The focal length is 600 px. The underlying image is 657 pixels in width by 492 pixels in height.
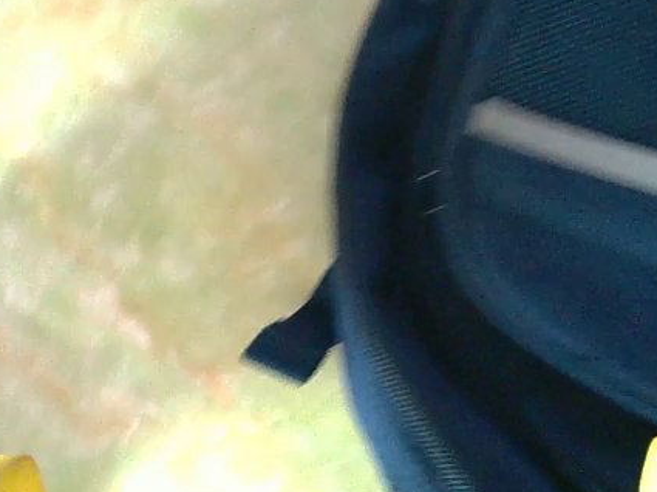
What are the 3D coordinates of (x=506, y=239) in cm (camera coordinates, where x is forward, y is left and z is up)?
(17.1, -5.1, 0.2)

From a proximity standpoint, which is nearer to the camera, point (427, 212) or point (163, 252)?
point (427, 212)

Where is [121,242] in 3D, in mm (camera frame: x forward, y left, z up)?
(264, 91, 2)

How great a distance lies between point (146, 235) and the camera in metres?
0.26

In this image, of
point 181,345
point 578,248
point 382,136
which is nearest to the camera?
point 578,248

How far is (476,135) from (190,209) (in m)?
0.13

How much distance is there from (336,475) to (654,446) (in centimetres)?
15.1

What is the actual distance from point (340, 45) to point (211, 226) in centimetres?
9.6

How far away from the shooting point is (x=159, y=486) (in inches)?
9.37

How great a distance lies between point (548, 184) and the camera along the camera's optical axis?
0.553ft

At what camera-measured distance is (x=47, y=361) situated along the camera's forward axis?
260mm

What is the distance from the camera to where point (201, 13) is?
11.00 inches

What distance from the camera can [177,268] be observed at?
0.839 ft

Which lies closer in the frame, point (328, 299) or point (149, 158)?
point (328, 299)

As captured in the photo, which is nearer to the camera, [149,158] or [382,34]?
[382,34]

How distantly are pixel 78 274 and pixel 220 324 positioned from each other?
7.2 cm

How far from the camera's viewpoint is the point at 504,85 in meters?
0.18

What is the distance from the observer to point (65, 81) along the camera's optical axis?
28.9cm

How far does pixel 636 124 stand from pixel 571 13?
38 mm

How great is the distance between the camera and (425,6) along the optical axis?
0.22m

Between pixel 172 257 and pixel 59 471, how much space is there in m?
0.10

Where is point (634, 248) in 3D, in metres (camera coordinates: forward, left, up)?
(0.161, -0.082, -0.001)

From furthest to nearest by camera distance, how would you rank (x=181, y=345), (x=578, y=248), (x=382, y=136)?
(x=181, y=345), (x=382, y=136), (x=578, y=248)
